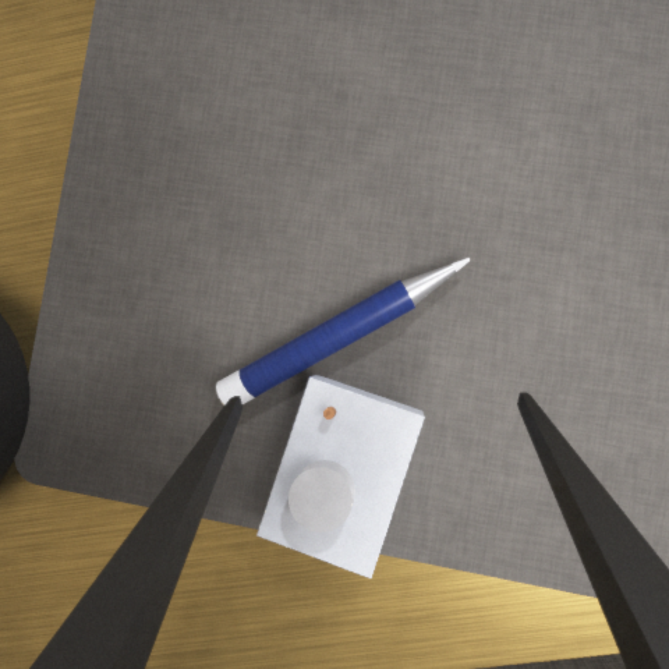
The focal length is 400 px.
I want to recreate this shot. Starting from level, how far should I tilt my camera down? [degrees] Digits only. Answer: 81
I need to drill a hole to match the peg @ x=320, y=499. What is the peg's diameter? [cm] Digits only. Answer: 3
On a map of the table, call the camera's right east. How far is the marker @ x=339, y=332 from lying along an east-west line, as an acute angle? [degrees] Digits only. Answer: 29
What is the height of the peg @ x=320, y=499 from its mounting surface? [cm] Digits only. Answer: 1
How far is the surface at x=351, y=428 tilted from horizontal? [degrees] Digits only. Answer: 0
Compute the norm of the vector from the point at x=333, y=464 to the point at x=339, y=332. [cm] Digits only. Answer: 6
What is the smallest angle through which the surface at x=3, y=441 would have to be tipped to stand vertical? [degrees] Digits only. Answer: 7
